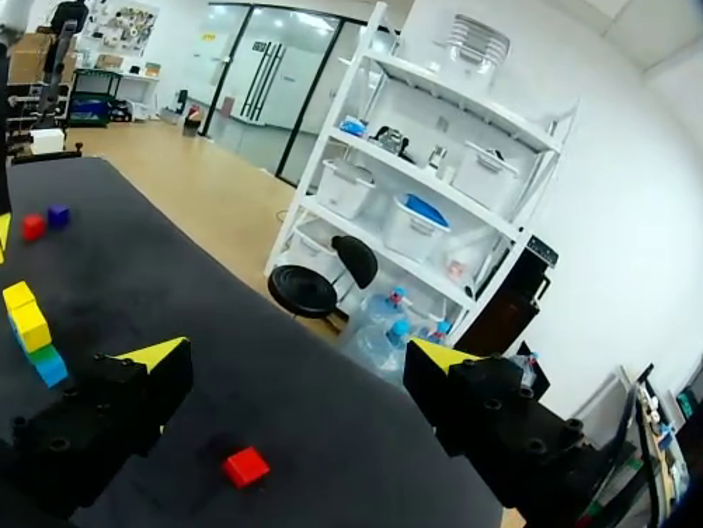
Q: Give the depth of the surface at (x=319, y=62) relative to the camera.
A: ~287.4 centimetres
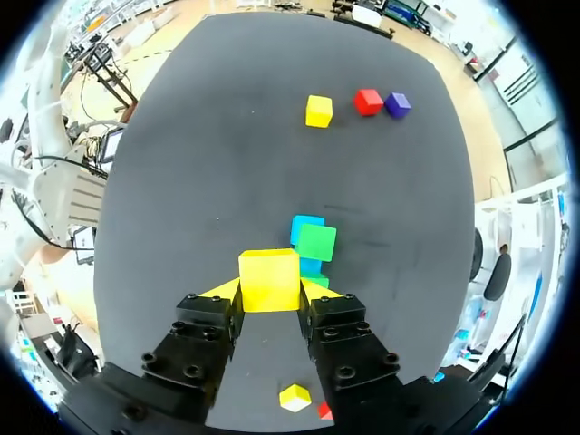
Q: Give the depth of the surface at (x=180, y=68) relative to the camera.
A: ~25.7 centimetres
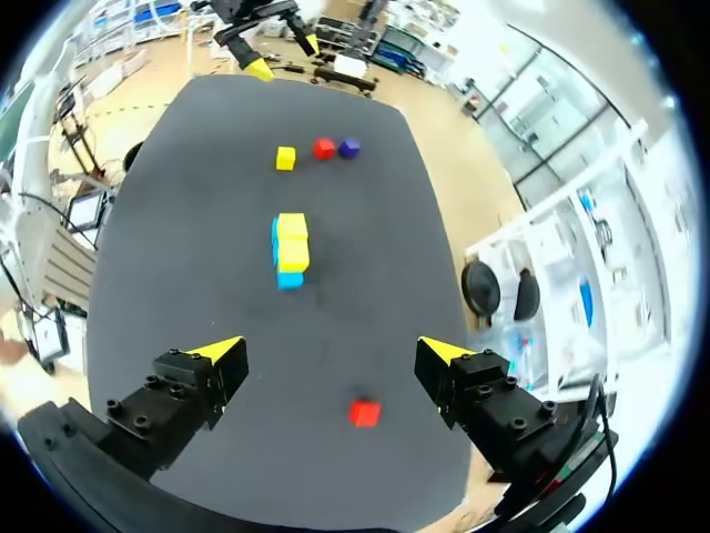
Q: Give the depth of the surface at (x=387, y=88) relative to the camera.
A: ~237.6 centimetres
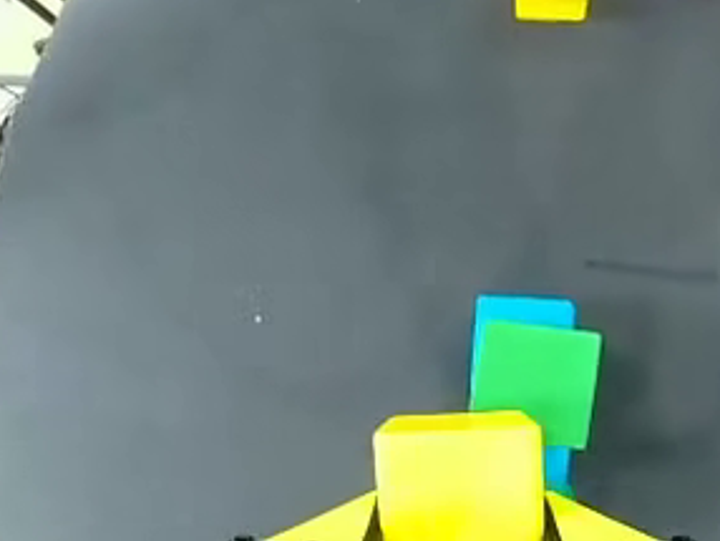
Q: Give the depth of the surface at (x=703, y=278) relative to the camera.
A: ~16.4 centimetres
